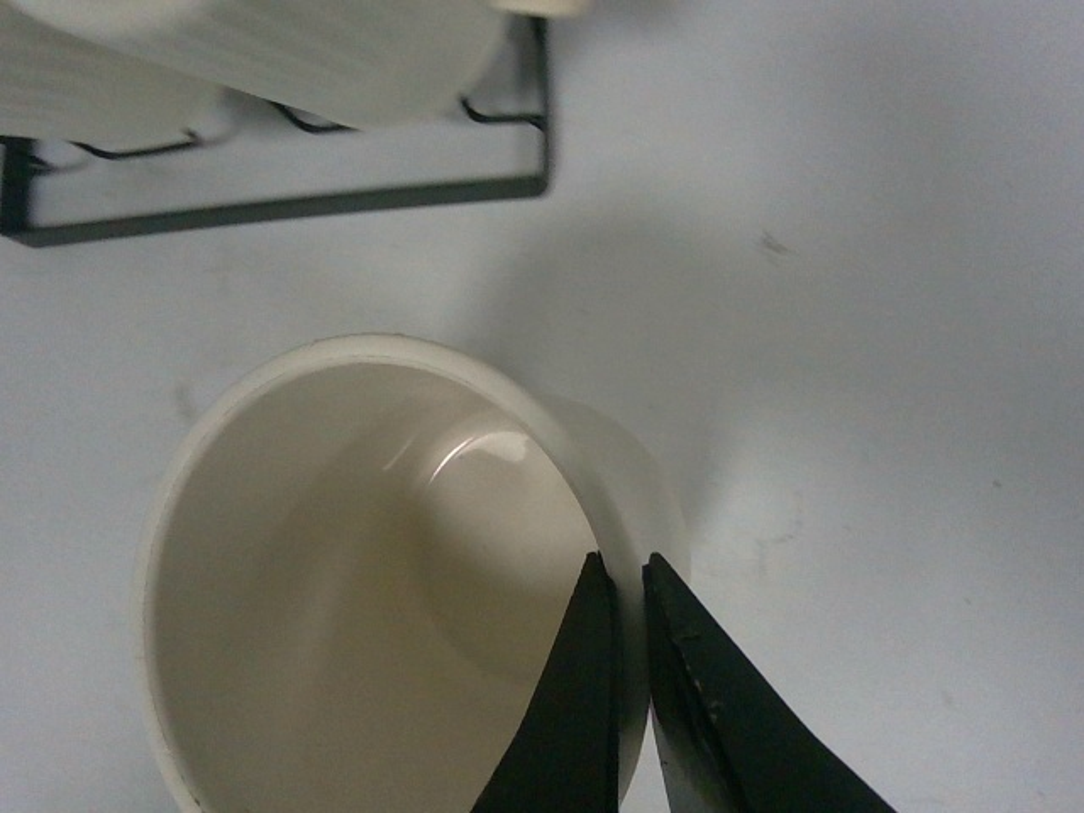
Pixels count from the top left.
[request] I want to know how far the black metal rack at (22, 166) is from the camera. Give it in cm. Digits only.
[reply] 27.3
